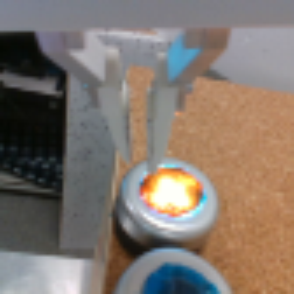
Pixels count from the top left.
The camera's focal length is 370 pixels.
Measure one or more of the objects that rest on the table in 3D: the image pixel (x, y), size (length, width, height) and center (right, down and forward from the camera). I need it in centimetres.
1. round silver tin: [134, 211], [6.6, 6.5, 3.8], [1.4, 4.4, 25.5] cm

